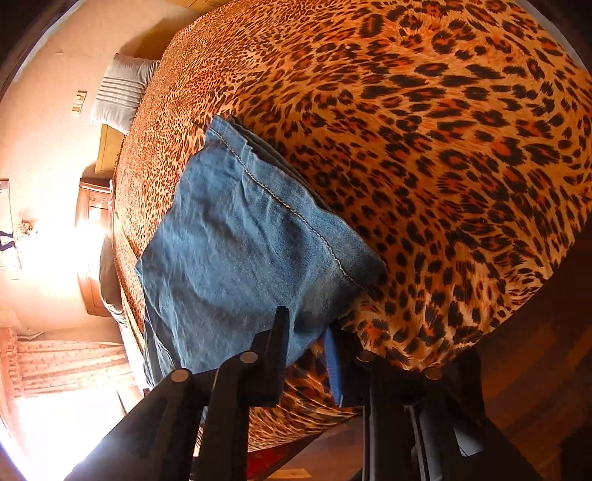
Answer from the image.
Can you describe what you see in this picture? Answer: I see a folded blue denim garment lying on a leopard-print bed cover, with my black gripper reaching towards it.
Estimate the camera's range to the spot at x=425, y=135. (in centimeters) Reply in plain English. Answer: I'd estimate 9.5 cm.
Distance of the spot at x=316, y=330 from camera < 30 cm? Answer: Yes
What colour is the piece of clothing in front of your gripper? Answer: The piece of clothing is blue.
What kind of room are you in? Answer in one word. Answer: Bedroom
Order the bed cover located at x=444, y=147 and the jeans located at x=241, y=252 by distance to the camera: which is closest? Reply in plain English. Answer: It's the bed cover.
